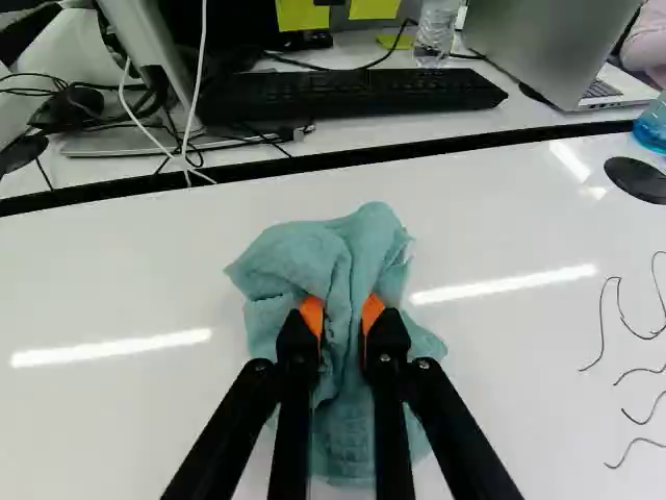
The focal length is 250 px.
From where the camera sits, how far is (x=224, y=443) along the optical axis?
0.295ft

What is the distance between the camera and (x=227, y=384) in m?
0.181

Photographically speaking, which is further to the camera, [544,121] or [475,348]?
[544,121]

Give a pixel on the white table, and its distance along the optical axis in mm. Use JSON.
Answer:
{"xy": [156, 276], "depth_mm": 229}

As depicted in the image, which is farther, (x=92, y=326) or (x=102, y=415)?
(x=92, y=326)

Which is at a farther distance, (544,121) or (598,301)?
(544,121)

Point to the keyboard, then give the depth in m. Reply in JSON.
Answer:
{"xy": [354, 96], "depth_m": 0.347}

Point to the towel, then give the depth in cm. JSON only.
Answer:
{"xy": [342, 245], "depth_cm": 15.8}

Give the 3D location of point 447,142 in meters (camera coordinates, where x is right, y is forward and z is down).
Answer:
(0.148, 0.343, -0.161)

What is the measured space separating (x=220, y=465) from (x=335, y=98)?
0.394 metres

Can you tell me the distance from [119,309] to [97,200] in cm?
17.7

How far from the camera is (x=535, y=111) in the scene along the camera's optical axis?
1.250 ft

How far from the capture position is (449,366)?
189 mm

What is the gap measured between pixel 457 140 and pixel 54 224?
0.497 metres

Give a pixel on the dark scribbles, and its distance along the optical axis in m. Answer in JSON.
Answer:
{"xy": [602, 319], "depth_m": 0.208}

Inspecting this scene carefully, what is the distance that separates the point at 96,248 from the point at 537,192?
0.487 metres

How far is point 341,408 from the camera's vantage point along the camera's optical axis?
13.9 cm

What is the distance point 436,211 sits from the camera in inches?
10.83

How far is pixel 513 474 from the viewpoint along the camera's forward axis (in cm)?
15.3

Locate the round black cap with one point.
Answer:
(637, 178)

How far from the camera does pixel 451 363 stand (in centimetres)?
19.0

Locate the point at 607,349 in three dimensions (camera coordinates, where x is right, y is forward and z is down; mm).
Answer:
(216, 194, 74)
